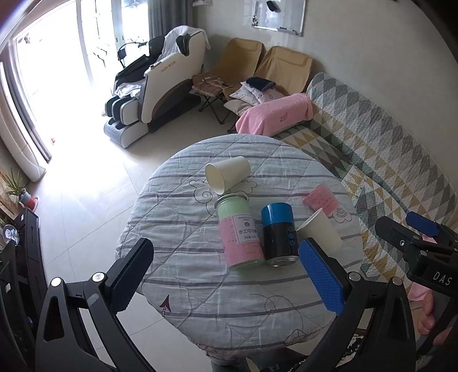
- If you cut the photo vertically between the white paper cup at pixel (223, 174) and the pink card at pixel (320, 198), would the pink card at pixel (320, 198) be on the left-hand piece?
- no
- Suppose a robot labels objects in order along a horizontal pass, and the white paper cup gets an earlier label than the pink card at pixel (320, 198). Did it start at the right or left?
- left
